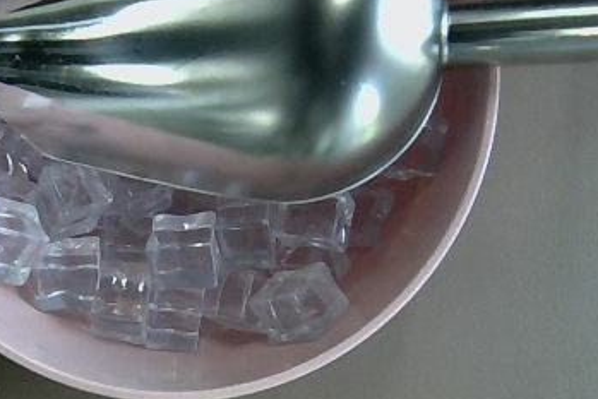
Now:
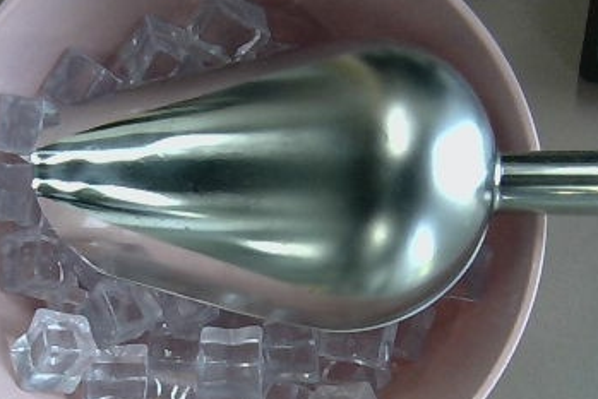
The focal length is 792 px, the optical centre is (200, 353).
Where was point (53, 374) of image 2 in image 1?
[1, 263]
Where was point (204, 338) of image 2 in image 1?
[157, 225]
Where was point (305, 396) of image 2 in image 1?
[262, 283]
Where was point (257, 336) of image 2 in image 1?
[211, 221]
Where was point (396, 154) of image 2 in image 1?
[341, 4]
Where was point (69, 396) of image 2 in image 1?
[20, 289]
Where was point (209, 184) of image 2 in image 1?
[155, 53]
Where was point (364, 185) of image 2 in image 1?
[308, 41]
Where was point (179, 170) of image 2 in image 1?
[124, 41]
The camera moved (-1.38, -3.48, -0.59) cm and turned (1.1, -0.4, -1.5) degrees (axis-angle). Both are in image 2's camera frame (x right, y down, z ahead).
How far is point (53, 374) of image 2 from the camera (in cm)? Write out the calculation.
In image 1: (1, 263)
Lens distortion: small
Corrected for the turn = (1, 263) rotated by (-1.1, 0.4, 1.5) degrees = (9, 273)
Disparity in y = 273 - 374 = -101 px
Pixels from centre = 273 - 353 = -80 px
Depth = (focal length * move down - pixels from centre * move ahead) / disparity = (792 * (-3.48) - (-80) * (-0.59)) / (-101) = (-2756.16 - 47.2) / (-101) = -2803.36 / (-101) = 27.8 cm
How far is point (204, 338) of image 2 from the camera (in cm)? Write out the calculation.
In image 1: (157, 225)
Lens distortion: small
Corrected for the turn = (157, 225) rotated by (-1.1, 0.4, 1.5) degrees = (166, 240)
Disparity in y = 240 - 338 = -98 px
Pixels from centre = 240 - 353 = -113 px
Depth = (focal length * move down - pixels from centre * move ahead) / disparity = (792 * (-3.48) - (-113) * (-0.59)) / (-98) = (-2756.16 - 66.67) / (-98) = -2822.83 / (-98) = 28.8 cm
